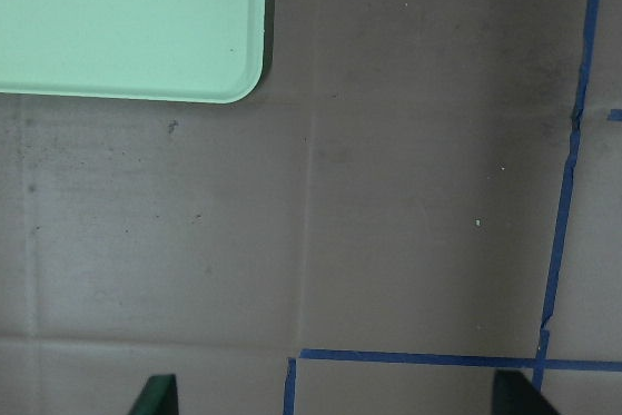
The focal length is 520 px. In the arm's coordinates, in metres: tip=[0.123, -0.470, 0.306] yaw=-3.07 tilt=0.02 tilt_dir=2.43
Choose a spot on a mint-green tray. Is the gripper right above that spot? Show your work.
Mint-green tray: pixel (151, 15)
Going straight down, the gripper lands at: (305, 224)
Error right in the image ≈ -0.125 m
Error up in the image ≈ 0.181 m
Image right, in the arm's axes = (cos(yaw), sin(yaw)) = (cos(-3.07), sin(-3.07)) = (-0.997, -0.072)
Image up, in the arm's axes = (-sin(yaw), cos(yaw)) = (0.072, -0.997)
Move = error right * image right + error up * image up = -0.125 * (-0.997, -0.072) + 0.181 * (0.072, -0.997) = (0.138, -0.171) m
New position = tip + move = (0.123, -0.470) + (0.138, -0.171) = (0.261, -0.641) m
Length of the move = sqrt(0.138^2 + (-0.171)^2) = 0.220 m
Lined up (within 0.02 m)? 0.220 >= 0.02, so no
